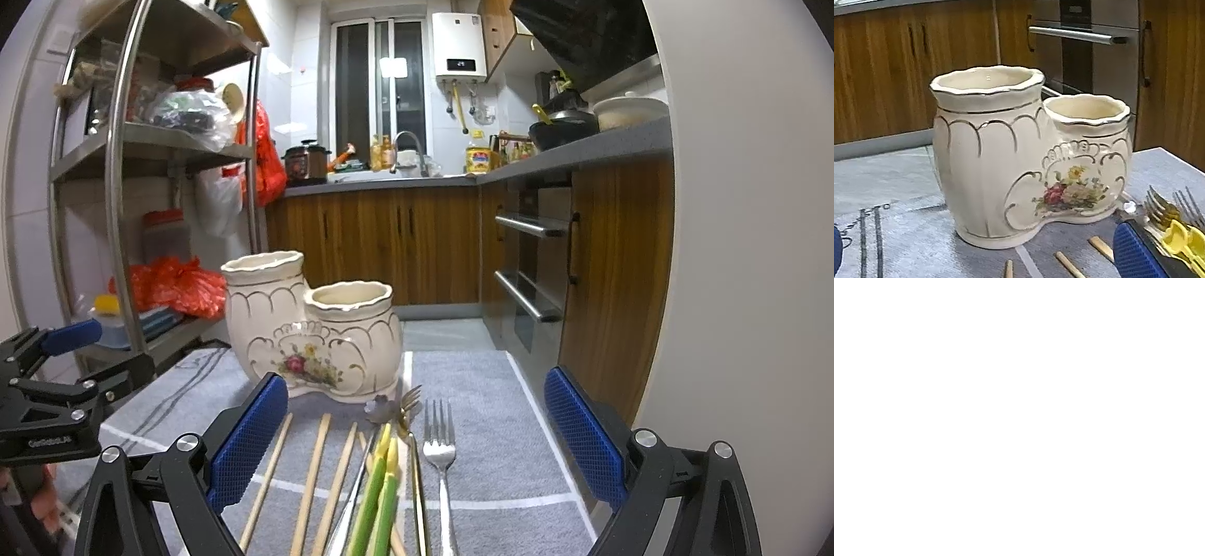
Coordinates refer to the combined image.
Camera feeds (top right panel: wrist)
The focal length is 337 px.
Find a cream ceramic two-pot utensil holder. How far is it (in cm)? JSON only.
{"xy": [1021, 164], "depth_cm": 22.8}
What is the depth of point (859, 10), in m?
1.46
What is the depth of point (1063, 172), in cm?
25.1
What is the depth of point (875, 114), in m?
1.66
